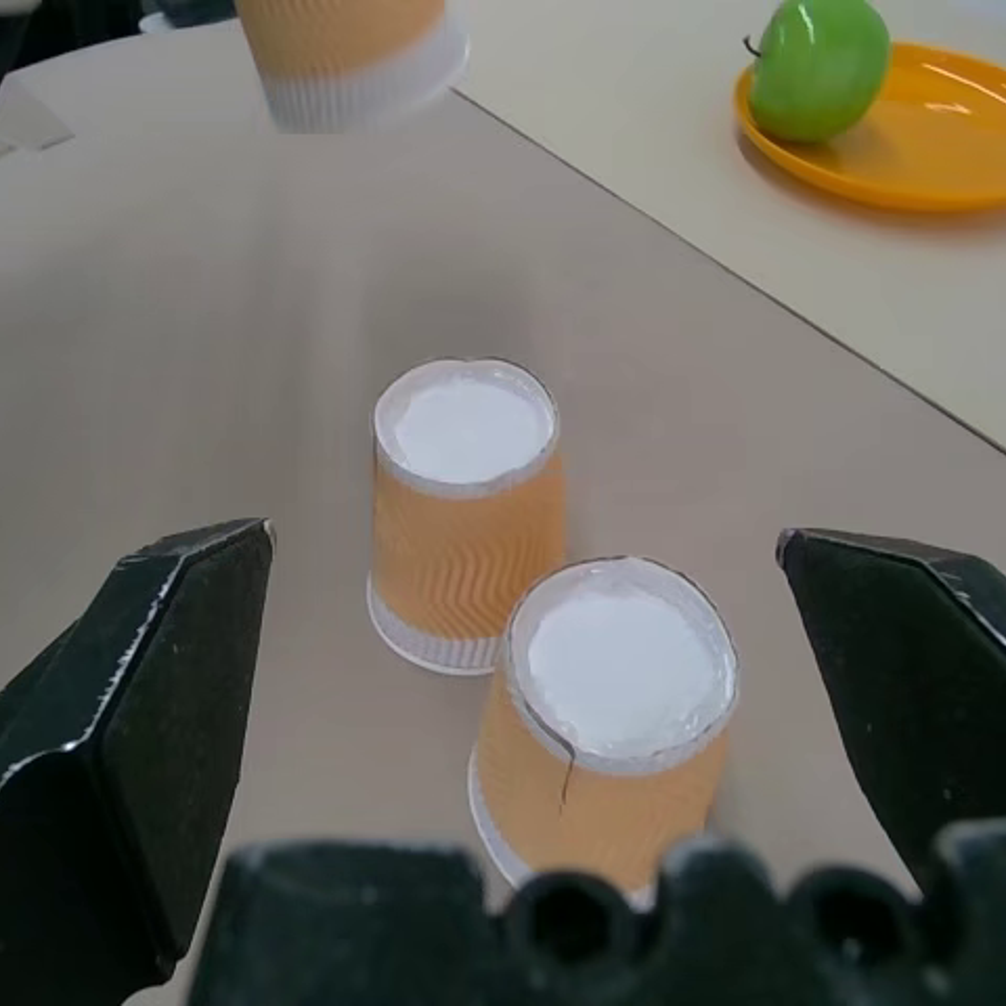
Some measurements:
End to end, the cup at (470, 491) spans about 0.103 metres.
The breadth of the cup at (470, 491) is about 0.059 metres.
